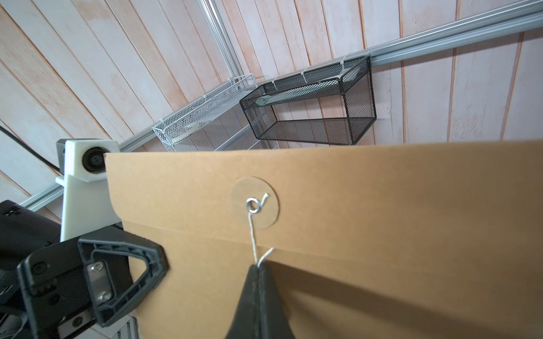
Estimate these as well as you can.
Is the point at 198,82 nearer to the point the photo was taken from than the point at 398,114?
no
How far is the point at 208,306 from me, looking through this camera? No need to be exact. Use a full sentence.
The point at 208,306 appears at a camera distance of 107 mm.
Find the difference in distance from the camera, the point at 201,104 versus the point at 57,275. No need to be exact. Use a full sentence.
Depth-wise, the point at 201,104 exceeds the point at 57,275 by 481 mm.
What's the distance from my viewpoint to the point at 46,198? No need to be exact. Use a full sentence.
The point at 46,198 appears at a camera distance of 448 mm.
What's the range from the camera to the point at 298,270? No need to be exact. Use a full sentence.
From where the picture was taken, the point at 298,270 is about 79 mm away.
Kindly provide the distance between the point at 198,82 and the point at 57,275. No need to be exact. Use a full sentence.
The point at 198,82 and the point at 57,275 are 638 mm apart.
